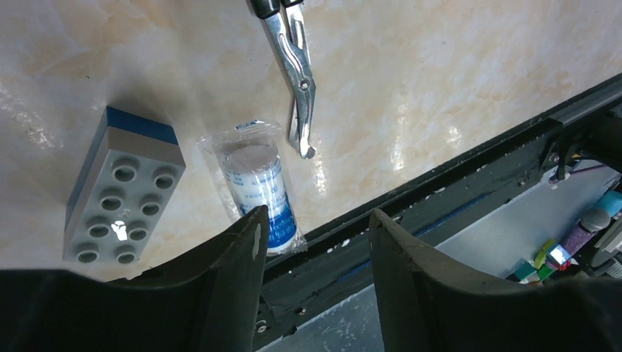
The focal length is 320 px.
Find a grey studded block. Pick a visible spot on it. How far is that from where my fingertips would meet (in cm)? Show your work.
Where the fingertips would meet: at (316, 217), depth ≈ 14.9 cm
Grey studded block: at (121, 193), depth ≈ 13.5 cm
Forward = object depth - fingertip depth = 13.5 - 14.9 = -1.4 cm
Right of the fingertips ≈ -8.4 cm
Down from the fingertips ≈ -1.2 cm
Distance = √(forward² + right² + down²) = √((-1.4)² + (-8.4)² + (-1.2)²) = 8.6 cm
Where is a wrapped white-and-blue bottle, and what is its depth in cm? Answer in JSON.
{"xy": [258, 186], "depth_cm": 18.6}
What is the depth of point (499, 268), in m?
0.70
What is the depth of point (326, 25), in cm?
17.7
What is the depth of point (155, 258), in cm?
21.9
